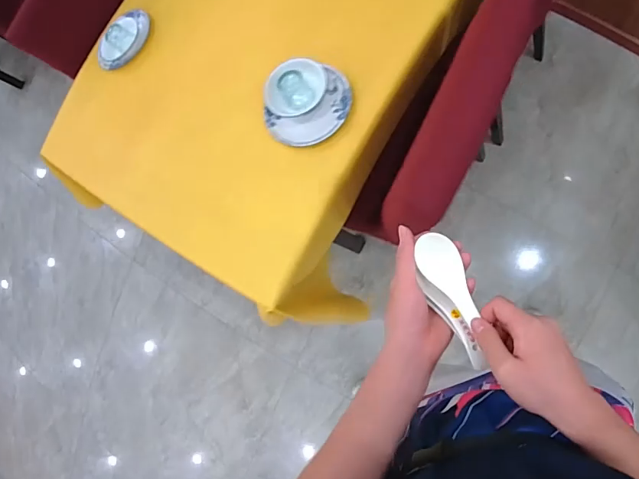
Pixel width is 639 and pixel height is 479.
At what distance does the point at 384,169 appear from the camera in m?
1.012

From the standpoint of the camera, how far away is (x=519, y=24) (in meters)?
0.576

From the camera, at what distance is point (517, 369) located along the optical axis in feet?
1.191

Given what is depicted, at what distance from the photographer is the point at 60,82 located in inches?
80.49

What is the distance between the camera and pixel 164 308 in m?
1.740

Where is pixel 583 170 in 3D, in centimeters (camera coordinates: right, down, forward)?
(87.1, -25.1, 139.1)

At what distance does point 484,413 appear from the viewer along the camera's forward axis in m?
0.451

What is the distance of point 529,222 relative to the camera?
4.757 feet

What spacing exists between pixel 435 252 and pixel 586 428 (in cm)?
22.2

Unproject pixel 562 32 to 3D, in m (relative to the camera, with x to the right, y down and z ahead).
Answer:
(0.844, -0.799, 1.452)

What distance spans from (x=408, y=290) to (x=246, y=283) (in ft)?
1.542

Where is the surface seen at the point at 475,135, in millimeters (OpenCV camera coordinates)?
(198, -139, 577)

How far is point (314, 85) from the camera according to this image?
0.804 meters

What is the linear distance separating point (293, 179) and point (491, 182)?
2.905ft

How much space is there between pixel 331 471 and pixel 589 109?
4.880 feet

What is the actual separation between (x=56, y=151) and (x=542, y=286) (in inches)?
59.45

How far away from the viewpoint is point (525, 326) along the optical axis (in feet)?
1.222
